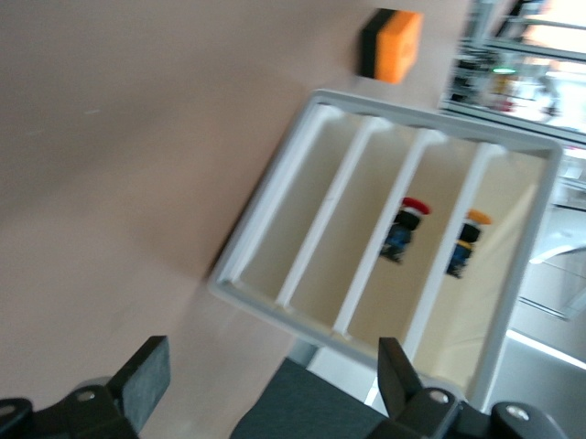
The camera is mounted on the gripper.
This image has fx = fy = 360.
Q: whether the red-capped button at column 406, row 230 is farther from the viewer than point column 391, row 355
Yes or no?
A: yes
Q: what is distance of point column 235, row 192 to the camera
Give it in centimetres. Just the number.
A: 39.6
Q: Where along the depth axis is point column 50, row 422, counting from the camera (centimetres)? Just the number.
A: 10.0
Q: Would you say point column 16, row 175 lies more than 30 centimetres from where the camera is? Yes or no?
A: no
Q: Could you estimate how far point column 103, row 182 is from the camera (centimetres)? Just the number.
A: 25.0
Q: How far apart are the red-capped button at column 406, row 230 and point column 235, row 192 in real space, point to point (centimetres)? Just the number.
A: 20.1
